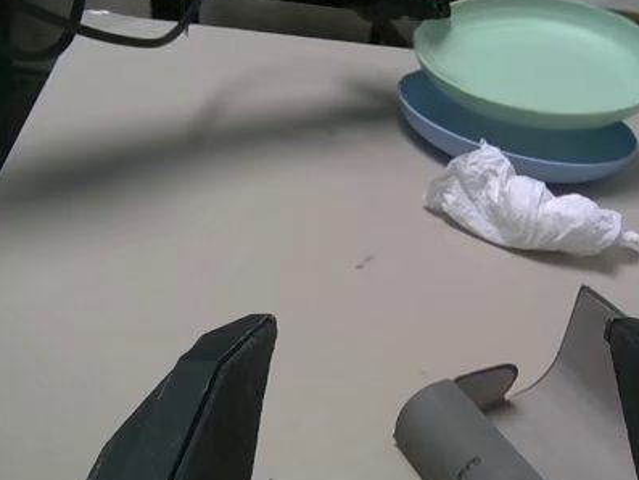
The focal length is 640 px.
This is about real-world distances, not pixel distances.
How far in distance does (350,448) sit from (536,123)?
29.2cm

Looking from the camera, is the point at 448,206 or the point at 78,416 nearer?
the point at 78,416

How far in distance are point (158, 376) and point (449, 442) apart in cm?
10.9

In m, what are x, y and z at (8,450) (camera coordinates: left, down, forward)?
(0.097, 0.066, 0.203)

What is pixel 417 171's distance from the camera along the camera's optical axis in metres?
0.43

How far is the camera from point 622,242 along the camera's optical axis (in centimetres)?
35.8

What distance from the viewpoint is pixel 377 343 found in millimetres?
272

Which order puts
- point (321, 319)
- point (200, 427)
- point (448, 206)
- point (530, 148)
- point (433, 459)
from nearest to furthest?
point (200, 427) < point (433, 459) < point (321, 319) < point (448, 206) < point (530, 148)

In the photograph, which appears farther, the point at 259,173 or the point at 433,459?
the point at 259,173

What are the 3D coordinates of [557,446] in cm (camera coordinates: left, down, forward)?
(-9.1, 7.9, 23.2)

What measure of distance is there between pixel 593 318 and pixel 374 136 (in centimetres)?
26.1

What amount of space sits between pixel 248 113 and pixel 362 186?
117 mm

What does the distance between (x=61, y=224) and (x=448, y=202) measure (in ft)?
0.68

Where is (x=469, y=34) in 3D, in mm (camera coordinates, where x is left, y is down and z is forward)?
(-125, -171, 531)

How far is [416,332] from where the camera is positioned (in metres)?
0.28

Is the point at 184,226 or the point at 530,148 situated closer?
the point at 184,226

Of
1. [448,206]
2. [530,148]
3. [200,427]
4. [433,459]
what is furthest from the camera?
[530,148]

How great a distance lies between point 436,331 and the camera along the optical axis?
0.29m

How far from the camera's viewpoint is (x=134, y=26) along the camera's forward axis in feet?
1.97

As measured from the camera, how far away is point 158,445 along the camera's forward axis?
0.08m

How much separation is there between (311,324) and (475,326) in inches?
3.09

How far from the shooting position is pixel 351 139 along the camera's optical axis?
45.6 centimetres

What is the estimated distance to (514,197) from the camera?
1.160ft
